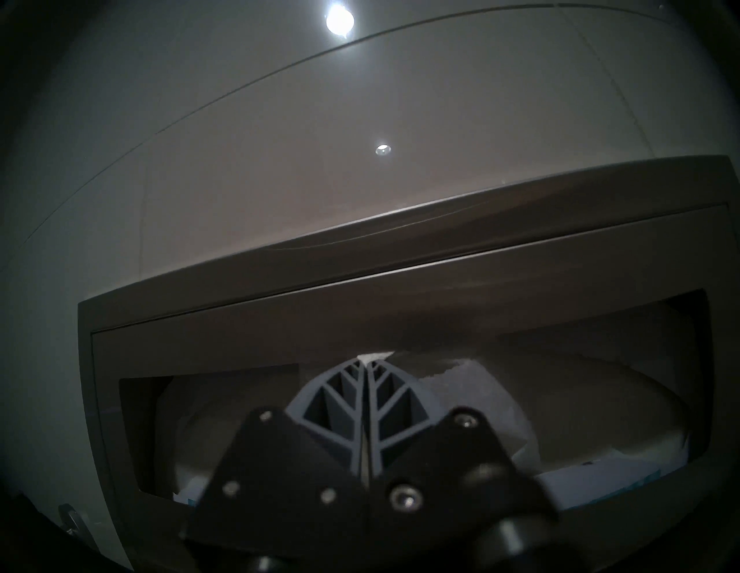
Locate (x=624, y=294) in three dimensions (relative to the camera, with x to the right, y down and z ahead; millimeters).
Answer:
(100, 4, 94)

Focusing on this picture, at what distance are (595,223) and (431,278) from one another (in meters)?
0.07

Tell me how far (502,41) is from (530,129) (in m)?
0.06

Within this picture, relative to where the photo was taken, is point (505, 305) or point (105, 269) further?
point (105, 269)

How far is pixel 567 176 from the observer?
4.17 inches

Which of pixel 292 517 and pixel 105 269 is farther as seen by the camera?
pixel 105 269

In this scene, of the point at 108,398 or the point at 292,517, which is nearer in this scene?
the point at 292,517

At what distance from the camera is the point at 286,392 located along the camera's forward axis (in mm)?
172

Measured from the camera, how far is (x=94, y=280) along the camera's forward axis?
0.618ft

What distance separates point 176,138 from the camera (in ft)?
0.60

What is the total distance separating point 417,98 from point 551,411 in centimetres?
17.4

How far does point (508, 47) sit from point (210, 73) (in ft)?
0.68

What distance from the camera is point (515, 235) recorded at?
109 millimetres

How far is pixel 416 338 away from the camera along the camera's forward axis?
0.11 metres

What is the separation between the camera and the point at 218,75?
0.18m

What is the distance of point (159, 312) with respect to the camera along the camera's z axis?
0.15 meters

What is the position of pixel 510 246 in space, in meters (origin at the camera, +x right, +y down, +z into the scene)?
(0.058, -0.015, 0.109)

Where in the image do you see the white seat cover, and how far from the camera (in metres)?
(460,384), 0.143 metres
